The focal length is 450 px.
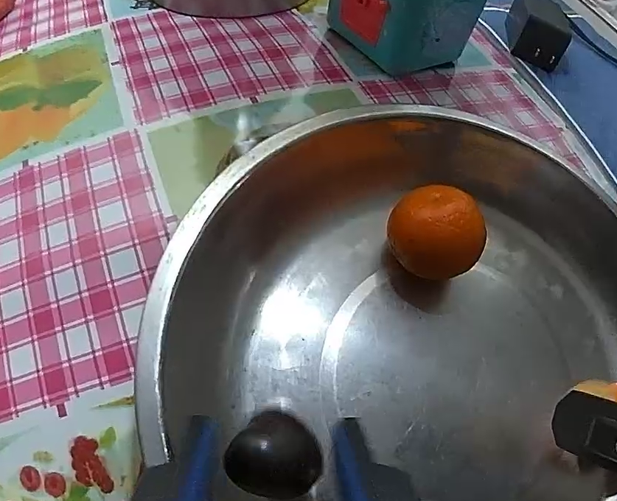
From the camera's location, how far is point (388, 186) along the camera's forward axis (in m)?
0.20

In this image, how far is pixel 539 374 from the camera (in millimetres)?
176

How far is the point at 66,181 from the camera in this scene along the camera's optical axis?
0.20 meters

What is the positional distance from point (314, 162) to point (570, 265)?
0.450 feet

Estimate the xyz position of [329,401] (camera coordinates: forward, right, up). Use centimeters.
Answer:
(16.0, 0.8, -5.5)

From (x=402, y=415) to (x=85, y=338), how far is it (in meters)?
0.13

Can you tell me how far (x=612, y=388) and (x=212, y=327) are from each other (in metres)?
0.17

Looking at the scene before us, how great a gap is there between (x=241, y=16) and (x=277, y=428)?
0.27 meters

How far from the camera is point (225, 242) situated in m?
0.16

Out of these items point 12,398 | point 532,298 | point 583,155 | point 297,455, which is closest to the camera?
point 297,455

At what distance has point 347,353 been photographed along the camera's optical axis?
0.17 m

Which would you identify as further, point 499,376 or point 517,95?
point 517,95

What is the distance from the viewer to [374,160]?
19.8 cm

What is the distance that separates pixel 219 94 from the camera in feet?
0.77

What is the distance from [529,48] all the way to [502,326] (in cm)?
23.2

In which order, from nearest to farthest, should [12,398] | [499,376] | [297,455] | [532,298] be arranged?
1. [297,455]
2. [12,398]
3. [499,376]
4. [532,298]

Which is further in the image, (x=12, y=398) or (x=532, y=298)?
(x=532, y=298)

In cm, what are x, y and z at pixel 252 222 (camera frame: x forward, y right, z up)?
(17.1, -2.1, 1.1)

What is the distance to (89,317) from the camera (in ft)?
0.54

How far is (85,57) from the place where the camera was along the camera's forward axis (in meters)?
0.24

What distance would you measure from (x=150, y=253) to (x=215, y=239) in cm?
4.1

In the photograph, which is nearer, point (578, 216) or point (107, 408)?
point (107, 408)

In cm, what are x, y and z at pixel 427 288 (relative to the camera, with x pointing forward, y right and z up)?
(19.0, 5.1, -1.5)
